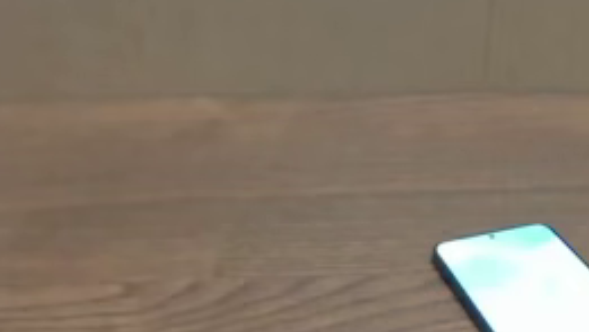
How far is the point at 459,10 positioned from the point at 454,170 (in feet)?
0.504

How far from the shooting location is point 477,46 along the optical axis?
0.593m

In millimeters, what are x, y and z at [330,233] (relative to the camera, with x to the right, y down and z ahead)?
(23, 40, 436)

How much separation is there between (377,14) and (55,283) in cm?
32.0

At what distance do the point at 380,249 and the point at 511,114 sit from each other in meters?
0.220

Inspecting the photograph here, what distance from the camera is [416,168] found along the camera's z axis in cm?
50.2

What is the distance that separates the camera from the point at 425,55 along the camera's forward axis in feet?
1.965

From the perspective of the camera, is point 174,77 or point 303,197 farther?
point 174,77

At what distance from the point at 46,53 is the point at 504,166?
1.207 feet

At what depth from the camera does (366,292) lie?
0.385m

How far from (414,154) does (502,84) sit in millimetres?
140

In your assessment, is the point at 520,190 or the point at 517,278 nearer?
the point at 517,278

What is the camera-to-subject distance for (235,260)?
1.370 feet

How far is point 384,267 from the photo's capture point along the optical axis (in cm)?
40.3

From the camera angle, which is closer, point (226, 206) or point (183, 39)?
point (226, 206)

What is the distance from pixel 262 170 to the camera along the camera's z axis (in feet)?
1.668

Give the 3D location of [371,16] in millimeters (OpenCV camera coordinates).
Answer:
(62, -118, 586)

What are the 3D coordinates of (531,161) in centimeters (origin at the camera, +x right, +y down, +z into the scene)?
(16.9, -0.3, 50.5)

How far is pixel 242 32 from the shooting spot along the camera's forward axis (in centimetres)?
59.6

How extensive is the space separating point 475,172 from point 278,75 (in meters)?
0.197

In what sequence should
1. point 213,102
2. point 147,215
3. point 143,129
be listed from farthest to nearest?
point 213,102 > point 143,129 > point 147,215

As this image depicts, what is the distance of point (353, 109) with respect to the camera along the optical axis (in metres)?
0.595

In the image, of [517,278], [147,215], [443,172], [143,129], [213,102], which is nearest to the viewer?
[517,278]
